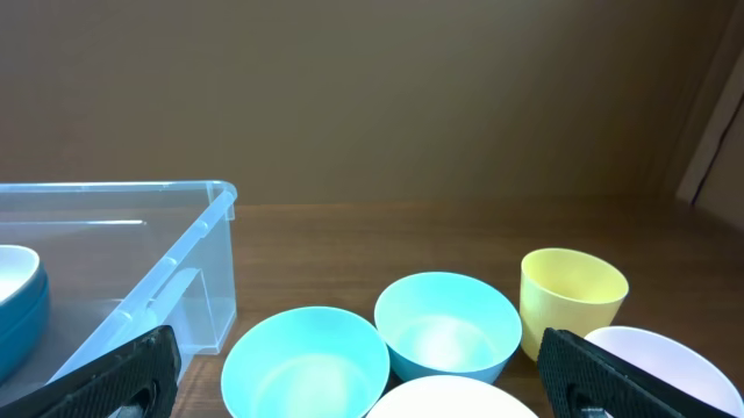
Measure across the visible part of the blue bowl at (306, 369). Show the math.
Physical size ≈ 11.8 cm
Edge pixels: (226, 362), (388, 362)
Size in the image = 388 - 226 = 162 px
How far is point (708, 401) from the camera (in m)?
0.215
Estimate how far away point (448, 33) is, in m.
0.537
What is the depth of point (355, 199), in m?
0.641
